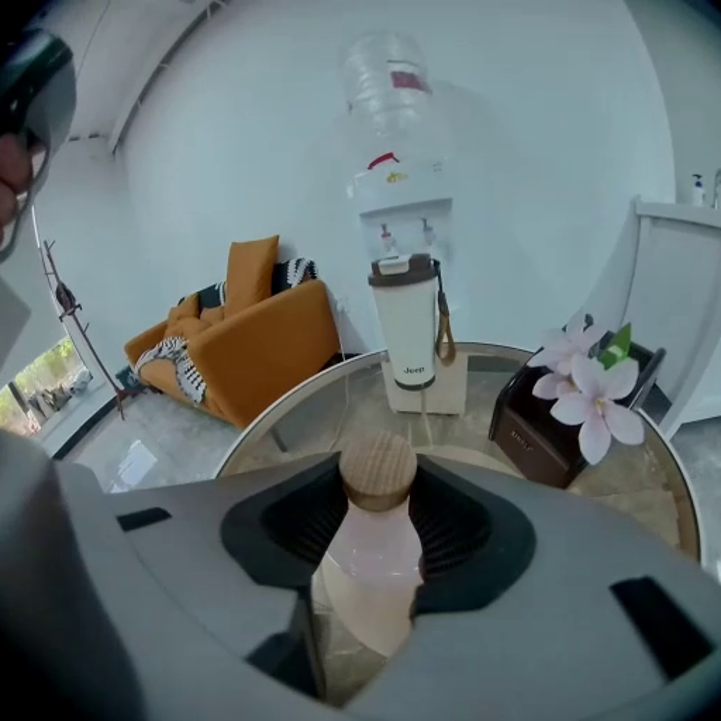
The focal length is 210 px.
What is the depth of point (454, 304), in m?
0.585
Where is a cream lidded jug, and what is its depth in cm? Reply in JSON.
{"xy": [406, 331], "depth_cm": 26.6}
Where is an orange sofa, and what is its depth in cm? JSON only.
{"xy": [241, 338], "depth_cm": 61.3}
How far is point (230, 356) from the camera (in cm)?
57.9
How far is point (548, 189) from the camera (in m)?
0.528
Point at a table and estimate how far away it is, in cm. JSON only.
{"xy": [275, 421], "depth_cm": 32.8}
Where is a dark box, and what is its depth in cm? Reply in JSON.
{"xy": [541, 431], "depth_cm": 15.0}
